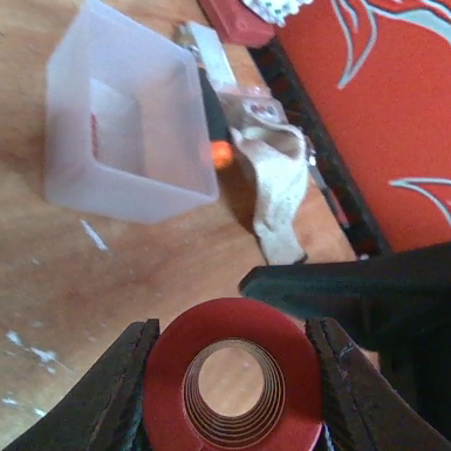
how wide is the translucent plastic tub @ (127,141), more than 10 inches? (Y/N)
N.
